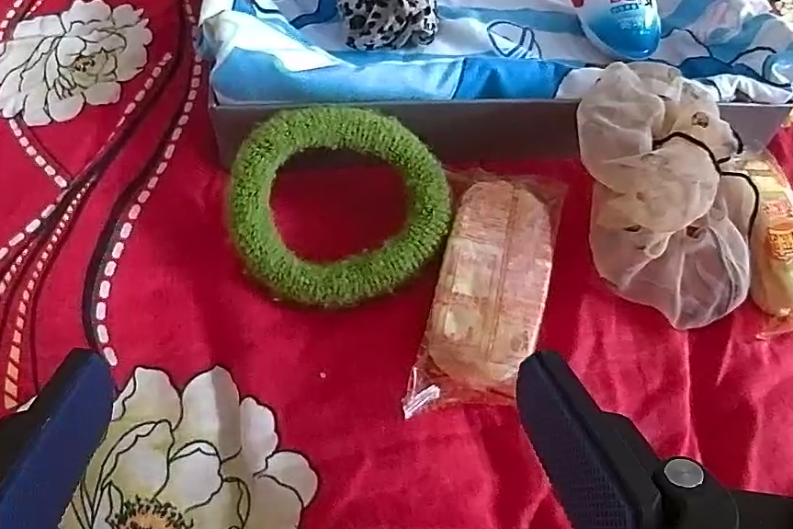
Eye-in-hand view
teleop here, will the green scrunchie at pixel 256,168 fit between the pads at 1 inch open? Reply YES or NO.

NO

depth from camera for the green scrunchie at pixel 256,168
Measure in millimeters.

195 millimeters

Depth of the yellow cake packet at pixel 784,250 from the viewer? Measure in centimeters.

18.3 centimeters

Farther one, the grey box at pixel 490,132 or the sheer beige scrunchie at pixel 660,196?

the grey box

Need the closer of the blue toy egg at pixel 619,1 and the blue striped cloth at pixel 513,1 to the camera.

the blue toy egg

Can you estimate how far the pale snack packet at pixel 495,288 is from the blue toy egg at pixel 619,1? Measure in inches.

7.0 inches

